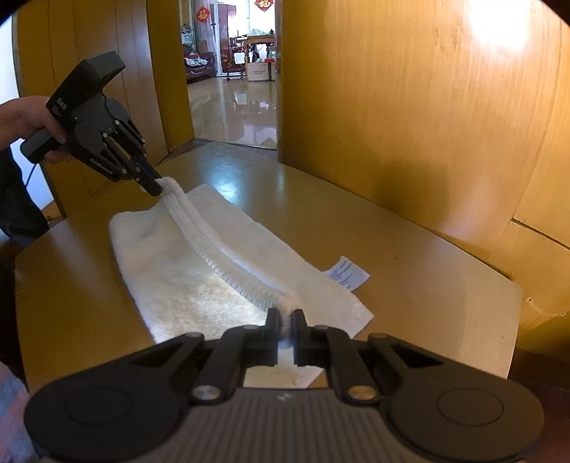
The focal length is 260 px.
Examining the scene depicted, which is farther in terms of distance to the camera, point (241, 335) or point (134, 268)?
point (134, 268)

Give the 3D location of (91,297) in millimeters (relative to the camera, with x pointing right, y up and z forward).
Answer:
(-241, -53, 264)

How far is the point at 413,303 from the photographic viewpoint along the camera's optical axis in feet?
0.856

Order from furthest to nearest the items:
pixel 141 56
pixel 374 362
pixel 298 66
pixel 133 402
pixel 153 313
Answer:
pixel 141 56 > pixel 298 66 > pixel 153 313 > pixel 374 362 > pixel 133 402

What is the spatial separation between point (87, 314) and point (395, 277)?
366mm

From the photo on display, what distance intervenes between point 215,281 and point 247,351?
0.633ft

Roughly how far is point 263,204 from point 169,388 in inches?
13.58

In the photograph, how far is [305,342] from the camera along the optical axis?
0.316ft

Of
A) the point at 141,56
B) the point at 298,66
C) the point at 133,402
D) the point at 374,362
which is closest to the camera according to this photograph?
the point at 133,402

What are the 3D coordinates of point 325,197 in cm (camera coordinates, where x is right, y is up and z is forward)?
(6.0, 8.7, 39.8)

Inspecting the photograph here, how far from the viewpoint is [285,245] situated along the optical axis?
0.320m

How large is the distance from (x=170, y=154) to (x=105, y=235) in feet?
3.924

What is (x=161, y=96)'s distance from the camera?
1110 millimetres

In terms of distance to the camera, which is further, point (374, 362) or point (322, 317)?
point (322, 317)

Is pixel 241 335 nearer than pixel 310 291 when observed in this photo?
Yes

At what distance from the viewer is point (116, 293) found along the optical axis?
26.9 cm

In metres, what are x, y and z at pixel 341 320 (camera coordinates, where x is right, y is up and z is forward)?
(0.054, -0.063, 0.250)

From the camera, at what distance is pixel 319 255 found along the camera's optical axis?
317 mm

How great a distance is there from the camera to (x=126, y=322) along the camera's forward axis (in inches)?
9.61

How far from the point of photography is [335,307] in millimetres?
260

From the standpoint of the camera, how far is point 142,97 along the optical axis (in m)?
0.973

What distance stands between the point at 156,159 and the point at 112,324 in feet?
4.124

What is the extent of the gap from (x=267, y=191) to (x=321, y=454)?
1.298 feet
